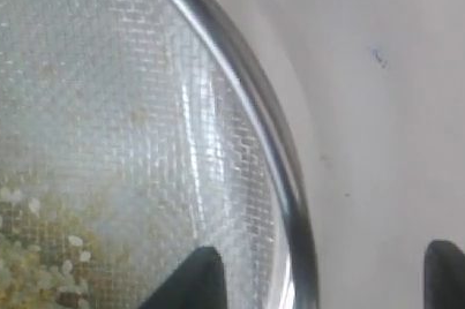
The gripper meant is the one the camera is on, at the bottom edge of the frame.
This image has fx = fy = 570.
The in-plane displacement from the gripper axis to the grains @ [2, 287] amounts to 9.3 cm left and 2.7 cm down.
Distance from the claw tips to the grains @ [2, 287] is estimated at 10.7 cm.
